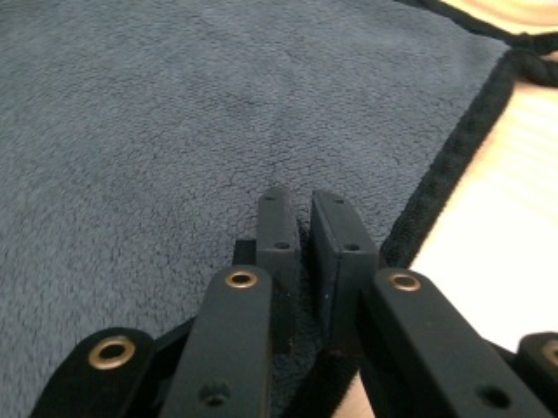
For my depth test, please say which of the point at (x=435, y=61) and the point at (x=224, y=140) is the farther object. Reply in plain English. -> The point at (x=435, y=61), it's more distant.
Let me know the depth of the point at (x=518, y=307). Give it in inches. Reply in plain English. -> 4.7 in.
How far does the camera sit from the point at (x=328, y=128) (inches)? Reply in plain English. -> It's roughly 5.0 in from the lens.
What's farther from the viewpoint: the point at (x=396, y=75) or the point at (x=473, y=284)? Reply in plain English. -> The point at (x=396, y=75) is further.
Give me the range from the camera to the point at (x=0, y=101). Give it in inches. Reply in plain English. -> 4.9 in, roughly.
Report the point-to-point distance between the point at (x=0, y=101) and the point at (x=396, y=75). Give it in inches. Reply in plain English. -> About 5.6 in.
